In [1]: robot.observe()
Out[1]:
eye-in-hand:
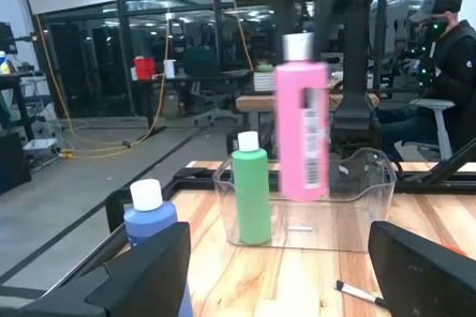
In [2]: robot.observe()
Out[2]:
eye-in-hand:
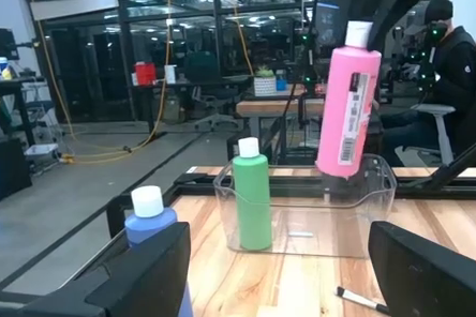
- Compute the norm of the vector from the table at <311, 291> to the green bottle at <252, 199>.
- distance from the table at <311, 291> to the green bottle at <252, 199> is roughly 144 millimeters
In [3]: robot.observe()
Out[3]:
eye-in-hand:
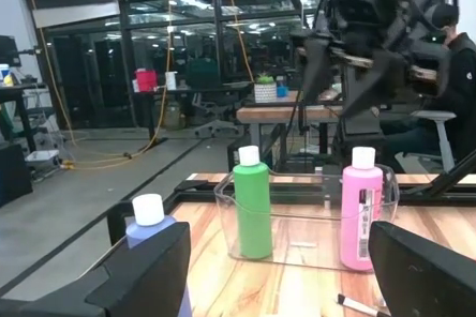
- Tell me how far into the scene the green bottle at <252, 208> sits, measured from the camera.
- The green bottle at <252, 208> is at a depth of 486 millimeters.
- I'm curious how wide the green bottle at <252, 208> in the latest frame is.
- The real width of the green bottle at <252, 208> in the latest frame is roughly 48 millimeters.
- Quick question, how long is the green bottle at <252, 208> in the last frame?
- From one end to the other, the green bottle at <252, 208> in the last frame is roughly 167 millimeters.
